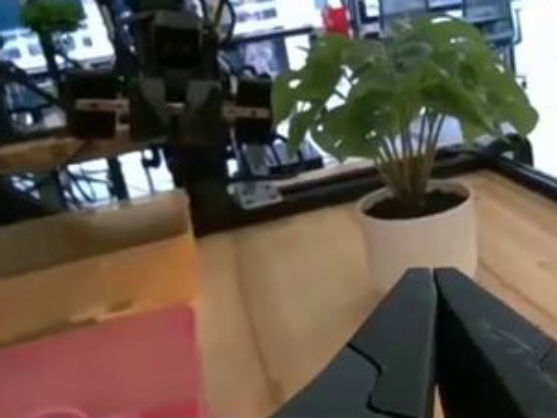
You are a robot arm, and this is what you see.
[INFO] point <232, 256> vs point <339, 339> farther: point <232, 256>
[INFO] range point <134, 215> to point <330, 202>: 23.5 cm
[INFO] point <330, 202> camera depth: 78.2 cm
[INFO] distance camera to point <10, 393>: 42.8 cm
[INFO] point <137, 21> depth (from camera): 58.8 cm
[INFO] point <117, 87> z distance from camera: 57.3 cm
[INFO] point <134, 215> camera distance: 73.4 cm
